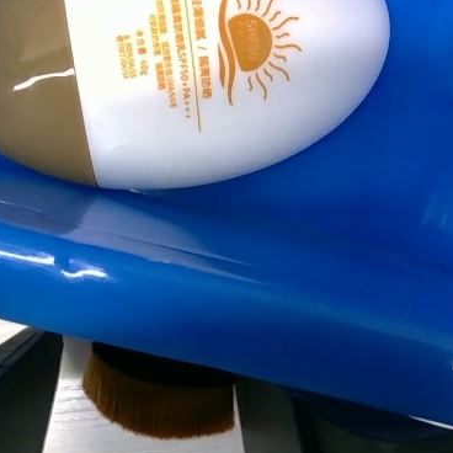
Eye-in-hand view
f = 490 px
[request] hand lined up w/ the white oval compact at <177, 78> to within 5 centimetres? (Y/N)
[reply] N
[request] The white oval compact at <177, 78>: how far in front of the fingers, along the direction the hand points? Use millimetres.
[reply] approximately 22 millimetres
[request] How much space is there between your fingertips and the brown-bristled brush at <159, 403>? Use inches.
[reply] approximately 1.0 inches
